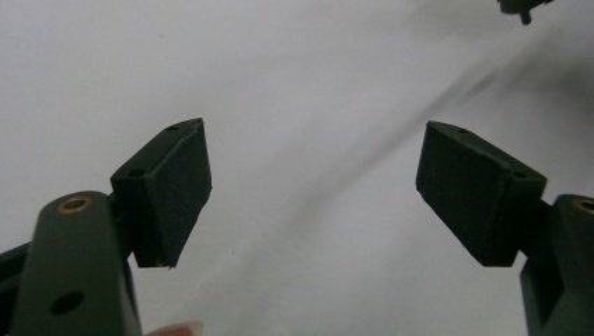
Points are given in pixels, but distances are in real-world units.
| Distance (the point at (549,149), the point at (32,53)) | 369 mm |
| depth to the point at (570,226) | 62 mm |
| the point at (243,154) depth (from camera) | 190 mm |
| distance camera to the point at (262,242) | 169 mm |
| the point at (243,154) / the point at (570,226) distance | 158 mm |
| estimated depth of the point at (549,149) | 217 mm |
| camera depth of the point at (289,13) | 247 mm |
